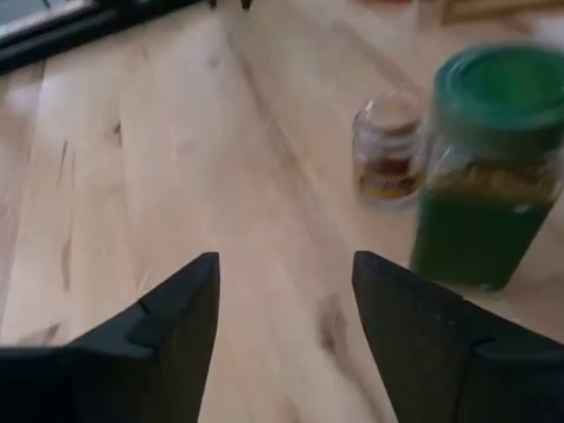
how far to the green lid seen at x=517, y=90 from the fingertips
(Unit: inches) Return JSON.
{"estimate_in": 3.5}
